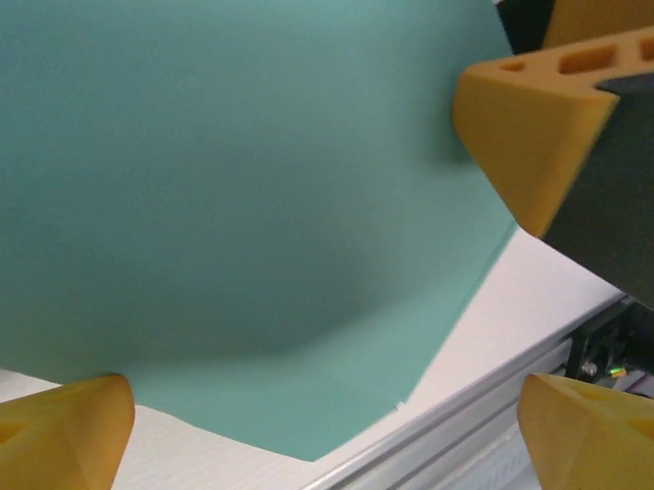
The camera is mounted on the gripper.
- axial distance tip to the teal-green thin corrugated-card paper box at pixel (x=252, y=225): 2.2 cm.
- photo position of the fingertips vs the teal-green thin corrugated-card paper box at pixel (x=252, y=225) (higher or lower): Lower.
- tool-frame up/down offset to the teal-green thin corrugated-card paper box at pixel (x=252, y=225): Up 3.3 cm.
